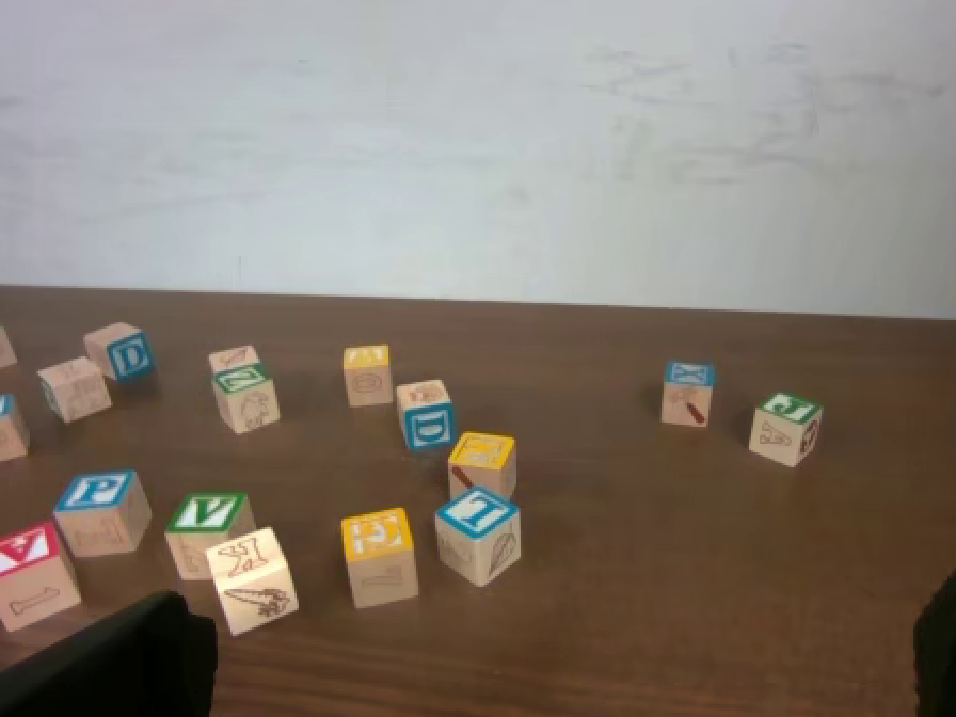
* **the wooden letter block at 378,545 width estimate:** 30 millimetres
